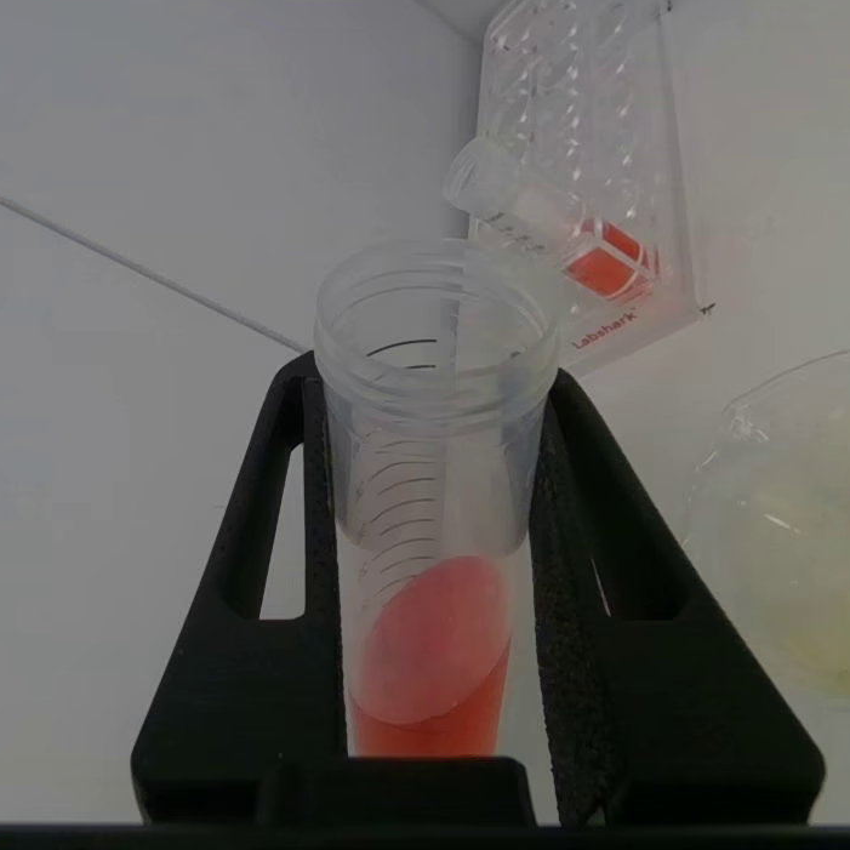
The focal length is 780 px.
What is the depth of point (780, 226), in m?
0.34
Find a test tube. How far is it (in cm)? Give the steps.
Position in the image: (500, 190)
Opposite edges: (453, 161), (645, 284)
Apparent size = sqrt((645 - 453)**2 + (284 - 161)**2) = 228 px
True size ~ 10.3 cm
Distance from the camera = focal length * true size / apparent size = 780 * 10.3 / 228 = 35.2 cm
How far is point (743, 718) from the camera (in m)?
0.07
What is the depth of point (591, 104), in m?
0.42
